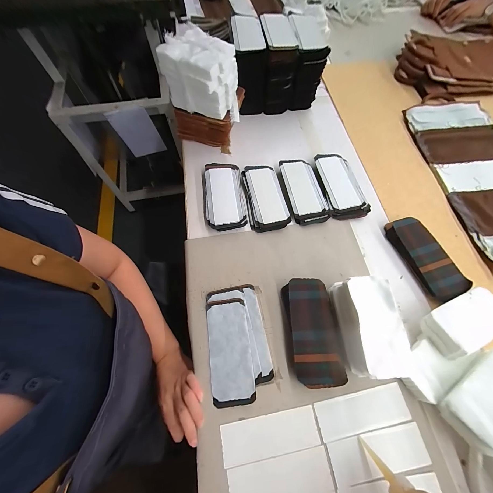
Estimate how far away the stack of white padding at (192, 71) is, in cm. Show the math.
Opposite edges: (190, 22), (190, 113)
Physical size ≈ 19.8 cm
Size in the image = 113 − 22 = 91 px
Focal length ≈ 210 px
Distance from the camera = focal length × physical size / size in the image = 210 × 19.8 / 91 = 45.7 cm
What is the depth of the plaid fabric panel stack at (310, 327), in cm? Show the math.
Opposite edges: (299, 278), (324, 388)
Physical size ≈ 20.0 cm
Size in the image = √((324 − 299)² + (388 − 278)²) = 113 px
Distance from the camera = focal length × physical size / size in the image = 210 × 20.0 / 113 = 37.2 cm
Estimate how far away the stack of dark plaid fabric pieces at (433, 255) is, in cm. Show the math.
Opposite edges: (392, 221), (456, 297)
Physical size ≈ 20.4 cm
Size in the image = √((456 − 392)² + (297 − 221)²) = 99 px
Distance from the camera = focal length × physical size / size in the image = 210 × 20.4 / 99 = 43.3 cm
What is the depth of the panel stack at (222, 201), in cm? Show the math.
Opposite edges: (221, 164), (227, 230)
Physical size ≈ 15.4 cm
Size in the image = √((227 − 221)² + (230 − 164)²) = 66 px
Distance from the camera = focal length × physical size / size in the image = 210 × 15.4 / 66 = 49.0 cm
